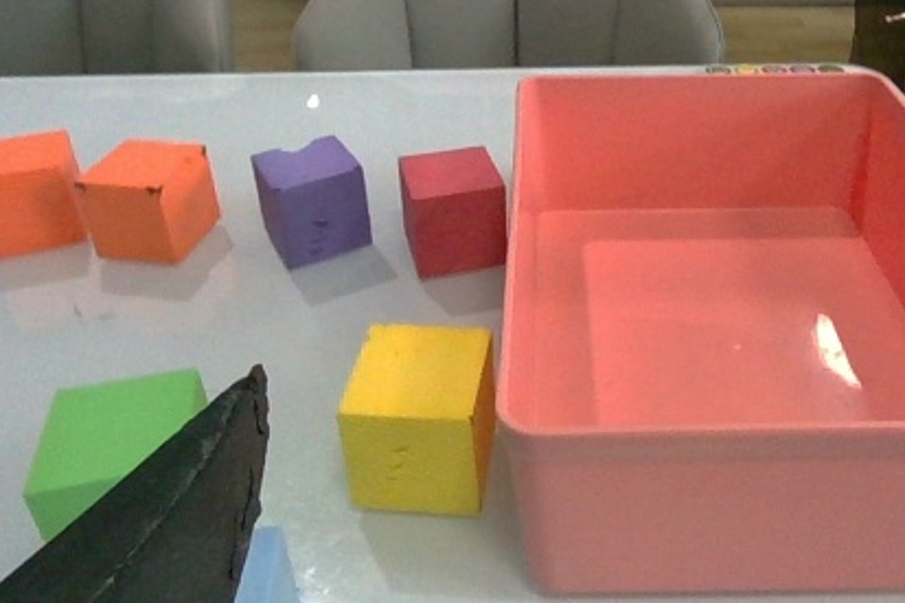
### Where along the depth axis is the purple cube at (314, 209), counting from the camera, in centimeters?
56.5 centimeters

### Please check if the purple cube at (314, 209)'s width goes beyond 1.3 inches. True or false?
True

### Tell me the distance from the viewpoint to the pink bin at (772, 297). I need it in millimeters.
538 millimeters

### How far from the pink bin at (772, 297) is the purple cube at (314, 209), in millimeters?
295 millimeters

